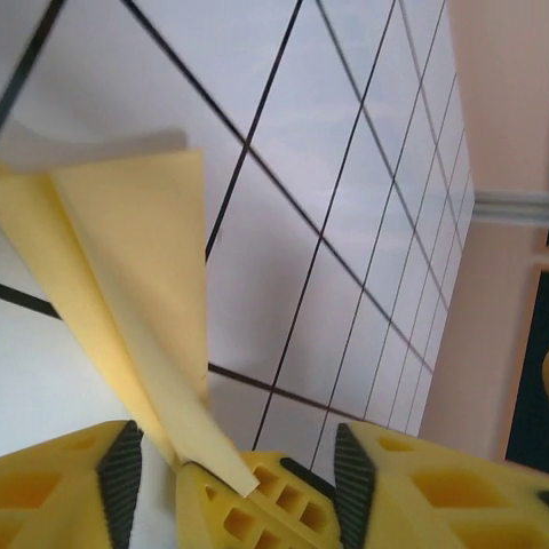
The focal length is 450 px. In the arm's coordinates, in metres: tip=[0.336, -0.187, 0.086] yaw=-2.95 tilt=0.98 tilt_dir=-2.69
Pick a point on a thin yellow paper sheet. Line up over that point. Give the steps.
Thin yellow paper sheet: at (112, 251)
Where the gripper would land: (27, 355)
Offset right in the picture ≈ 0.033 m
Offset up in the picture ≈ 0.027 m
Picture right, in the arm's axes = (cos(yaw), sin(yaw)) = (cos(-2.95), sin(-2.95)) = (-0.982, -0.190)
Picture up, in the arm's axes = (-sin(yaw), cos(yaw)) = (0.190, -0.982)
Move = offset right * picture right + offset up * picture up = 0.033 * (-0.982, -0.190) + 0.027 * (0.190, -0.982) = (-0.027, -0.033) m
Goal = tip + move = (0.336, -0.187) + (-0.027, -0.033) = (0.309, -0.220) m
Length of the move = sqrt((-0.027)^2 + (-0.033)^2) = 0.043 m
Lined up before the move (within 0.02 m)? 0.043 >= 0.02, so no
